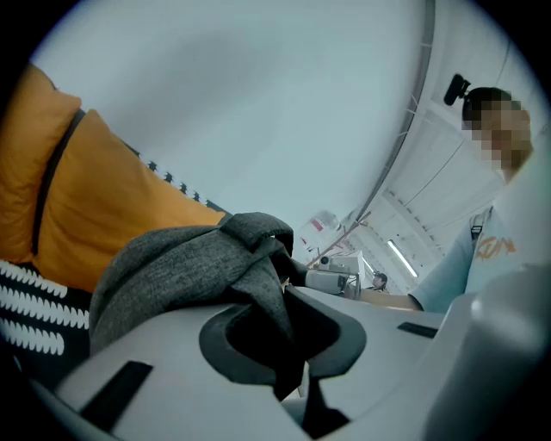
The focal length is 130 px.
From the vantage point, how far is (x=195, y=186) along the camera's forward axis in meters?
0.458

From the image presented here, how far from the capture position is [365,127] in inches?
29.99

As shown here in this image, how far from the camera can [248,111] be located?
1.206ft

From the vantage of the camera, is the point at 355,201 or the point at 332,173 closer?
the point at 332,173

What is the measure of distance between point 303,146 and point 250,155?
306 millimetres

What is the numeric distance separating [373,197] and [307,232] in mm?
2092

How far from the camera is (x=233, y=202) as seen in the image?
2.131 feet

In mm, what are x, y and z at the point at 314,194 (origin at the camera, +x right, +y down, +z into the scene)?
(324, -232, 1089)

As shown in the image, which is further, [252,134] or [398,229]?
[398,229]

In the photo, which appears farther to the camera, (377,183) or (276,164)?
(377,183)

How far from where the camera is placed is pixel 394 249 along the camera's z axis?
235.8cm

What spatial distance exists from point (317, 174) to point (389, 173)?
5.770 ft

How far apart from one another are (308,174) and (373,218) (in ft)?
9.948

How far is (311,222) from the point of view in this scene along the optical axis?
55.63 inches

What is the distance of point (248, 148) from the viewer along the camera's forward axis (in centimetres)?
47.9

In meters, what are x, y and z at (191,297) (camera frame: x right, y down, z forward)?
(-0.055, 0.049, 0.068)

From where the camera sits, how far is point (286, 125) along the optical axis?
1.599 feet

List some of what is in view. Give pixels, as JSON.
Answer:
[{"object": "backpack", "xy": [185, 263]}]
